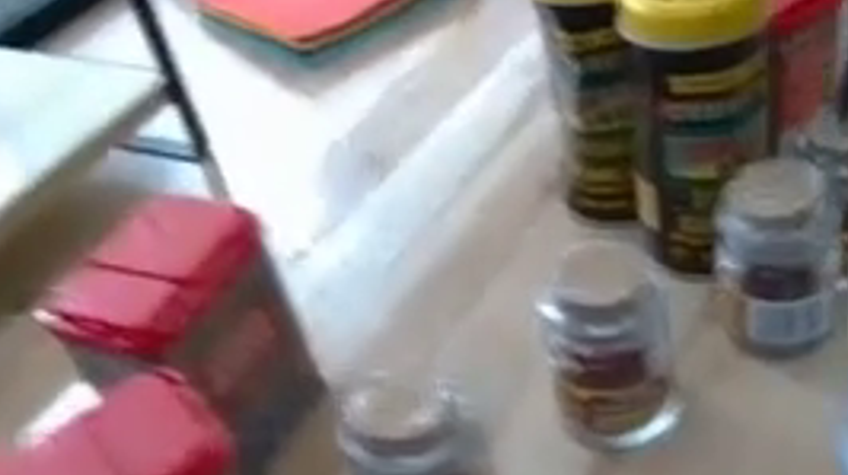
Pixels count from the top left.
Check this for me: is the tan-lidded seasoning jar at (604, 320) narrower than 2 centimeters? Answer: No
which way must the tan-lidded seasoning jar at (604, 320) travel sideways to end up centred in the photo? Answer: Left
